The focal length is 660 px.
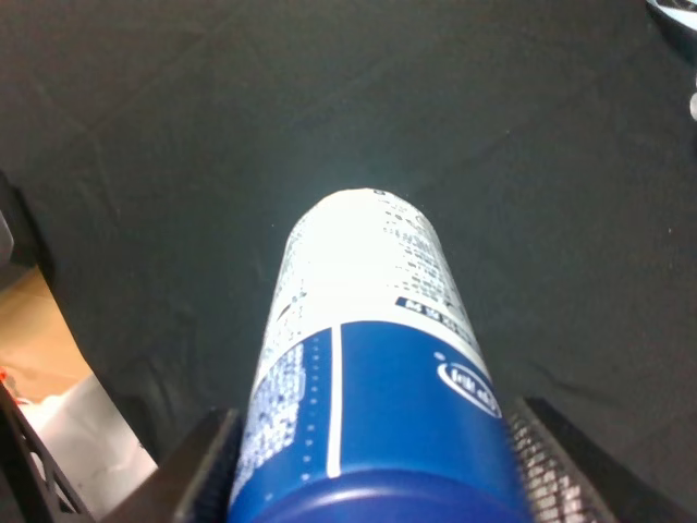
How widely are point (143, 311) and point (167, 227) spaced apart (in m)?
0.06

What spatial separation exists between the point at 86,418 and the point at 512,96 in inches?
14.59

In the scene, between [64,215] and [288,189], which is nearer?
[288,189]

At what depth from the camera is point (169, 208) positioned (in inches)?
19.13

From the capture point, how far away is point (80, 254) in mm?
498

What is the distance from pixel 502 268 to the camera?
0.42 metres

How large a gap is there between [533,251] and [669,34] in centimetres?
15.3

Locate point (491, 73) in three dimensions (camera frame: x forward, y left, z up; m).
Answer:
(0.440, -0.093, 0.125)

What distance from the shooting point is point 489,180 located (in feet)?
1.42

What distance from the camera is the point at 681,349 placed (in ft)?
1.28

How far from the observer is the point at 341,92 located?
0.46 m

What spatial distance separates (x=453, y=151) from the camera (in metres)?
0.44

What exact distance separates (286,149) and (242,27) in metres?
0.10

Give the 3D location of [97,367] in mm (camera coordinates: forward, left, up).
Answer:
(482, 183, -76)

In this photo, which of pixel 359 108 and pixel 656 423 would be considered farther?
pixel 359 108

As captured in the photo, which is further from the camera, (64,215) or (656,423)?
(64,215)

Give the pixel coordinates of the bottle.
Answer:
(365, 328)

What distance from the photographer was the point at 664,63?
414 mm
